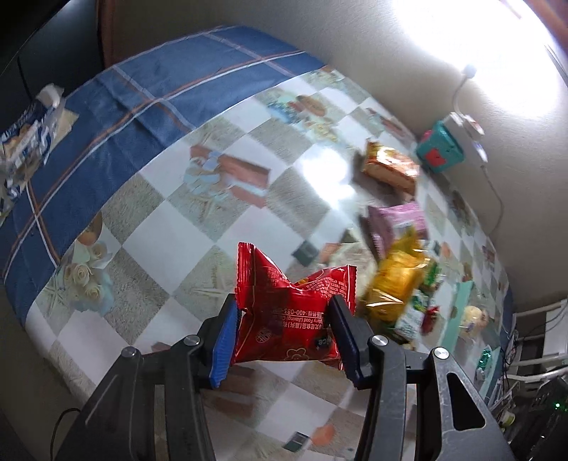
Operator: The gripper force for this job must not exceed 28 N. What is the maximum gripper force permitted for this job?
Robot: 28 N
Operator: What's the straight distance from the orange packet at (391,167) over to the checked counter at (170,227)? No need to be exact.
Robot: About 11in, straight-line.
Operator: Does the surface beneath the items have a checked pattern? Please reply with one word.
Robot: Yes
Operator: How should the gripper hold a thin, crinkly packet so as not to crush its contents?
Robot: Gently, with light pressure
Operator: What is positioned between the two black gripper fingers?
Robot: A shiny red packet
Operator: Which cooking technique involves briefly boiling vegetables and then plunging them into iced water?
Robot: Blanching
